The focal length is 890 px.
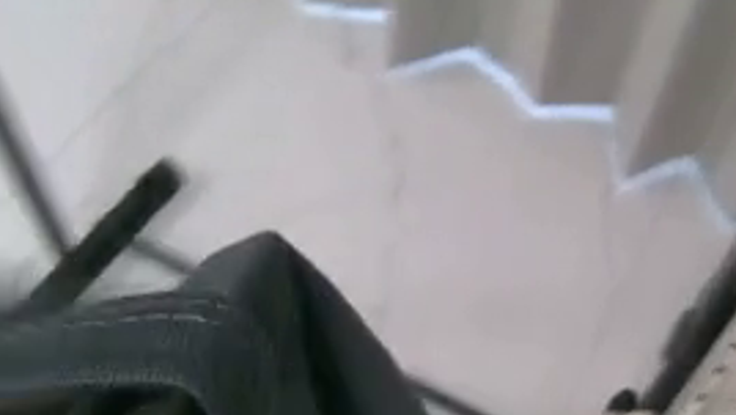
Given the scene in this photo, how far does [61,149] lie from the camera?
1.372 meters

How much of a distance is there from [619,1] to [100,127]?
767 millimetres

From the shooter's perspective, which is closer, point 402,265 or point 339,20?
point 402,265

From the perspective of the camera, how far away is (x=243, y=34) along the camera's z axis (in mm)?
1510

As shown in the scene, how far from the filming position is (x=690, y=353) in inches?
25.46

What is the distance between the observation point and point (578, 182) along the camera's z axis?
53.47 inches

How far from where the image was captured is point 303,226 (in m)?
1.302

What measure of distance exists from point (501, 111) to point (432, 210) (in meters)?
0.223

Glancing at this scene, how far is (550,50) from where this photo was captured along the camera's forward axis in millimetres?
1336

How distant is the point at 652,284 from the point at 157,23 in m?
0.875

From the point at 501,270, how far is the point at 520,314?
75 millimetres

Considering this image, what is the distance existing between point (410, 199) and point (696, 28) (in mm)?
474

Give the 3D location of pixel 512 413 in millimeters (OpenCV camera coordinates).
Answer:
(189, 271, 1142)

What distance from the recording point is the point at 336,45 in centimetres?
150.1

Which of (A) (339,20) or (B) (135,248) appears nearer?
(B) (135,248)

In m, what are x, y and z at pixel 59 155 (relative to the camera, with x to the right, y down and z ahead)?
(-0.421, -0.069, 1.365)

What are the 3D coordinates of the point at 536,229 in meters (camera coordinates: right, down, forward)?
(0.253, 0.032, 1.314)

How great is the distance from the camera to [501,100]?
1.440 metres

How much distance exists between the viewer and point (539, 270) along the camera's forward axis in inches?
50.11

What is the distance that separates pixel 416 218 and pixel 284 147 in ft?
0.746
